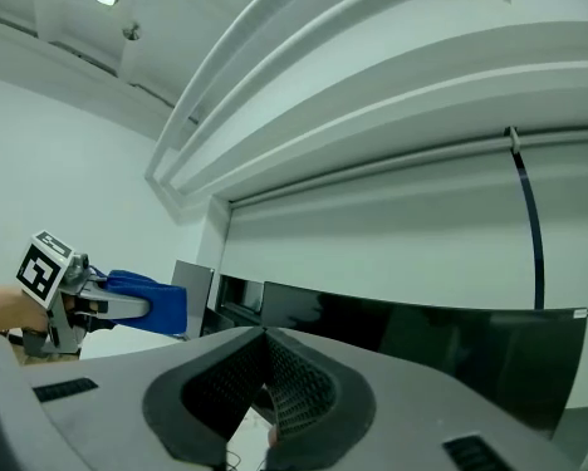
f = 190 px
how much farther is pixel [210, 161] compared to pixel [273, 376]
4.2 ft
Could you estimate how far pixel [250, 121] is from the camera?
3.6 ft
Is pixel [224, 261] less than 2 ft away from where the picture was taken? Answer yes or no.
No
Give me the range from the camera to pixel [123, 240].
4.8 ft
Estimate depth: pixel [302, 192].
3.7 ft
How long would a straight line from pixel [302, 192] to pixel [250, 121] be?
1.9 ft
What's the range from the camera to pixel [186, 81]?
5.7 ft
